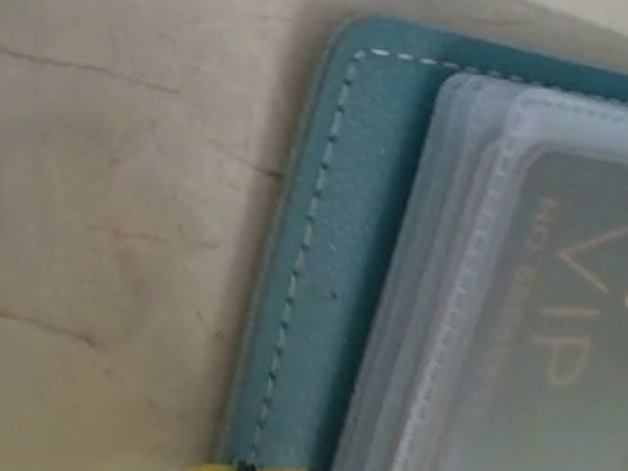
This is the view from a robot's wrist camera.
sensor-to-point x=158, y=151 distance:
8.6 cm.
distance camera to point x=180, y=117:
8.6 cm.
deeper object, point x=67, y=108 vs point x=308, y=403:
Point x=308, y=403.
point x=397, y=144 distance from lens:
9.6 cm.
